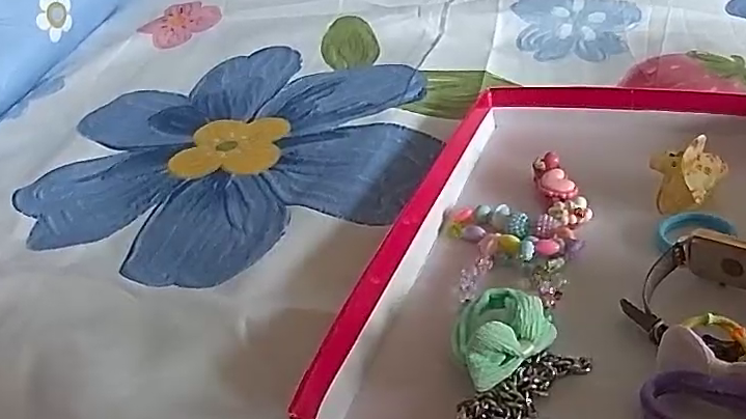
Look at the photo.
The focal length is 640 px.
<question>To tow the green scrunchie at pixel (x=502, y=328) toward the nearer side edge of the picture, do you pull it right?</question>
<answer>yes</answer>
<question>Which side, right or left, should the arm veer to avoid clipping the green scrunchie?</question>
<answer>left</answer>
